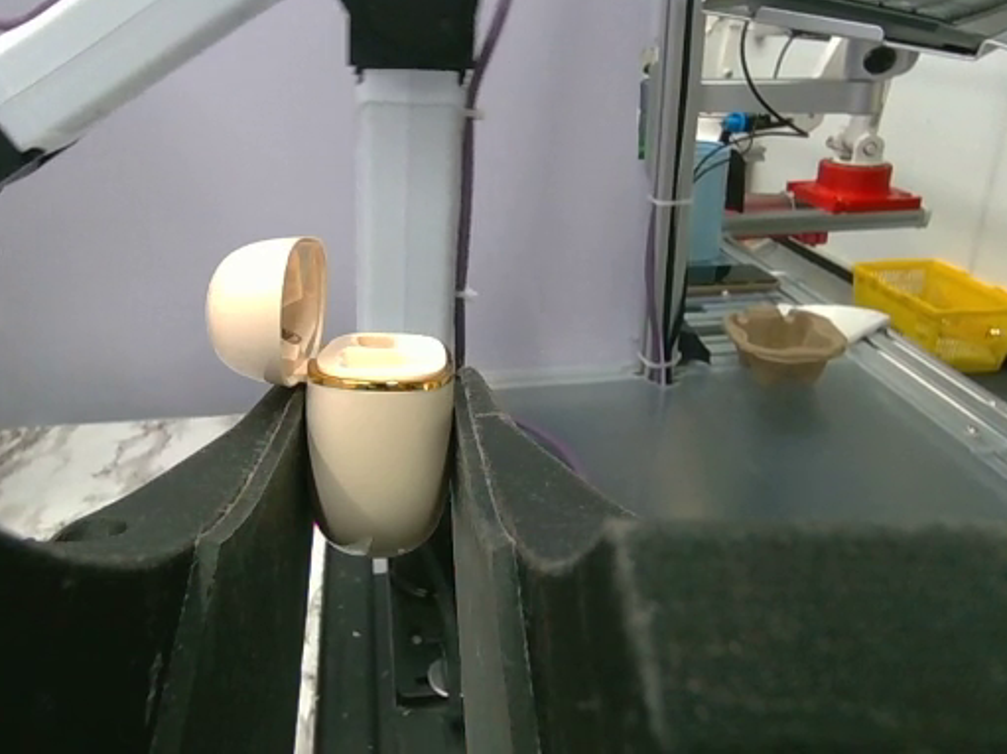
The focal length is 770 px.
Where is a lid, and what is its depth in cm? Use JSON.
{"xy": [267, 290], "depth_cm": 12.6}
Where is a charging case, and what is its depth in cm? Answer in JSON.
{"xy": [381, 388], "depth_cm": 11.8}
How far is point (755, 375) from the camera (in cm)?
75.9
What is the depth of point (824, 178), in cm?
126.5
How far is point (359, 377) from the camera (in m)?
0.119
